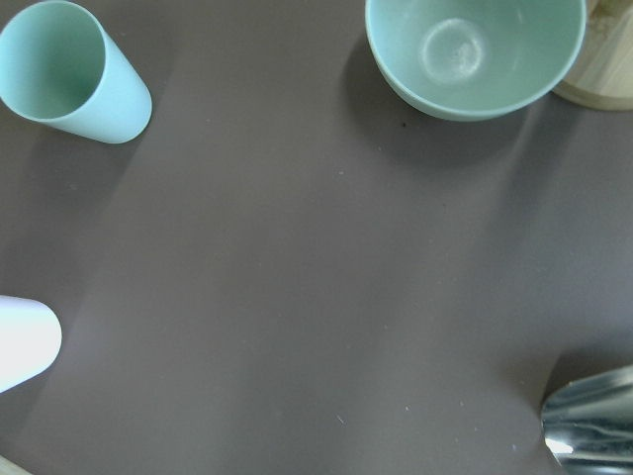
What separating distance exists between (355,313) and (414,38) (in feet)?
0.675

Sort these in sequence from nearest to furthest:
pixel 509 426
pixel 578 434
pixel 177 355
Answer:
pixel 578 434 < pixel 509 426 < pixel 177 355

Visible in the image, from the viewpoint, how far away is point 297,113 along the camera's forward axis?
0.345 meters

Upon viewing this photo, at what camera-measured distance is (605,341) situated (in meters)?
0.310

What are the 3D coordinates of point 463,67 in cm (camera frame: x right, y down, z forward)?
(10.6, -12.2, 33.3)

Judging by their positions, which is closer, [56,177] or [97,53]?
[97,53]

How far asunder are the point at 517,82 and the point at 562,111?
4.6 centimetres

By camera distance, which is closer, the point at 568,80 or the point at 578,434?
the point at 578,434

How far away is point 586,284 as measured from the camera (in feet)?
1.033

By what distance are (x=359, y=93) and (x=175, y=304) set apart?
208 millimetres

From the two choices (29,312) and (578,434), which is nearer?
(578,434)

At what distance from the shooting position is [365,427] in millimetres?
320

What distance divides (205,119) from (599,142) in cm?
28.8

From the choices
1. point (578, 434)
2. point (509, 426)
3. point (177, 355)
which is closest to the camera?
point (578, 434)

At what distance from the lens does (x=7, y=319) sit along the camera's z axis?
0.952 feet

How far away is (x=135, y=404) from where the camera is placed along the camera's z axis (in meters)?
0.336

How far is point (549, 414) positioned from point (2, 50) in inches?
16.54

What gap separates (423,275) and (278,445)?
0.159 metres

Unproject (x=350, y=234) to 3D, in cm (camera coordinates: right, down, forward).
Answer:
(2.4, -0.1, 33.3)

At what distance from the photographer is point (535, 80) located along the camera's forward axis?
292 millimetres

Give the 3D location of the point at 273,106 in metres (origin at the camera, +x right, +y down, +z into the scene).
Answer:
(-0.034, -0.098, 0.347)

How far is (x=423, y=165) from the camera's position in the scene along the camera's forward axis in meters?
0.332

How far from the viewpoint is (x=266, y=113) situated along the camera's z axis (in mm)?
347
